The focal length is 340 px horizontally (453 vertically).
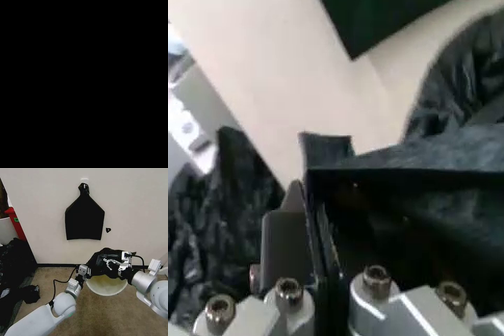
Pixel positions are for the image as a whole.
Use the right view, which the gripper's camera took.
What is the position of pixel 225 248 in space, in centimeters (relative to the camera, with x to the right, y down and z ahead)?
(-31.0, 16.9, 90.8)

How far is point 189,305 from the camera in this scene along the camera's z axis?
0.866 m

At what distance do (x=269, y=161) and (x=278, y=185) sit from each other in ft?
0.306

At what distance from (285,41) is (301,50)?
35mm

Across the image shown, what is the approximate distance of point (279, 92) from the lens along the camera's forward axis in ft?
2.406

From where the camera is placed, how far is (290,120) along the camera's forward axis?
2.545 ft

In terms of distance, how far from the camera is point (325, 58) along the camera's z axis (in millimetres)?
643

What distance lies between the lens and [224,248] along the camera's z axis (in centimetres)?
90.7

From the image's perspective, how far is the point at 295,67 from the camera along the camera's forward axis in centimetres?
67.6

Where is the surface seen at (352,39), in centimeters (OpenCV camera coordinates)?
(2.2, -15.1, 55.4)

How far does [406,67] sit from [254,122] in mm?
385

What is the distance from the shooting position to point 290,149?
840mm

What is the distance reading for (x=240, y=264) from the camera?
0.916 meters

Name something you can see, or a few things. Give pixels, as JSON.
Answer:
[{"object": "bag", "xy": [480, 184]}]

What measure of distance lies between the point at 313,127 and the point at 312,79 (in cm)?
10.4
